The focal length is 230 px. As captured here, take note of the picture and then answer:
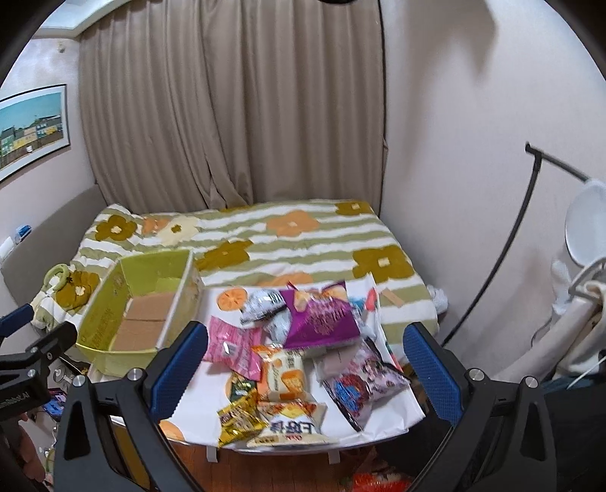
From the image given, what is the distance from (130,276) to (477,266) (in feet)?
3.71

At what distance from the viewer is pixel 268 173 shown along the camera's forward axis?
4.689ft

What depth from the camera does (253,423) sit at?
0.26 meters

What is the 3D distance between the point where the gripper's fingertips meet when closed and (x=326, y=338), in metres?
0.27

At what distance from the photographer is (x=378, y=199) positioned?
1.50 meters

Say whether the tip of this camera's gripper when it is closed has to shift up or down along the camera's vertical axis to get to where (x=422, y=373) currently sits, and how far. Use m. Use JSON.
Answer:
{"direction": "down", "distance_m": 0.020}

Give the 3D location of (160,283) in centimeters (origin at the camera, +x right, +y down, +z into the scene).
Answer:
(-40.1, 7.0, 55.8)

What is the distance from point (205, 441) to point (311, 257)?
82.2 cm

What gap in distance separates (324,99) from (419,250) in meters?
1.04

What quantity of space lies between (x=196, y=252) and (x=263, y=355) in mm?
870

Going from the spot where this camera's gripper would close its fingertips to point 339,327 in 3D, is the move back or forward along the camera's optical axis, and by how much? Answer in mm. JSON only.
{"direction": "forward", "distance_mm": 251}

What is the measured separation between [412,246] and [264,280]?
799 mm

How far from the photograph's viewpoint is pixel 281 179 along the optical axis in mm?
1458

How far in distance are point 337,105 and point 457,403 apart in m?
1.56

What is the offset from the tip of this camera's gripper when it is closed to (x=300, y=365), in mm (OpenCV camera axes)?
(-7, 143, 231)

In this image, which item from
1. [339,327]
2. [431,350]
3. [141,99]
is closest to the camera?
[431,350]

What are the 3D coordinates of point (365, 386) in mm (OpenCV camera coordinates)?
(94, 195, 307)

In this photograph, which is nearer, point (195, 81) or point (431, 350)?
point (431, 350)

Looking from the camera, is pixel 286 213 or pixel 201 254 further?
pixel 286 213

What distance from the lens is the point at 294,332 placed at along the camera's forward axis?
1.192 feet

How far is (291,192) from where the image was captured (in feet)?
4.99

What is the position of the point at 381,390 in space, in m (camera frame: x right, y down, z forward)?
(0.118, 0.200, 0.297)

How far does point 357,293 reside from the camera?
0.57m

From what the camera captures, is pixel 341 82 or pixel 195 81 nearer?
pixel 195 81

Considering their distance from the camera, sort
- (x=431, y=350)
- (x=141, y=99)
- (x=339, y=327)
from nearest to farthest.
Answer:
(x=431, y=350) → (x=339, y=327) → (x=141, y=99)

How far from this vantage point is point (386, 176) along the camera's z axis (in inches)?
53.61

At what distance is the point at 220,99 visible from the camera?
1099 millimetres
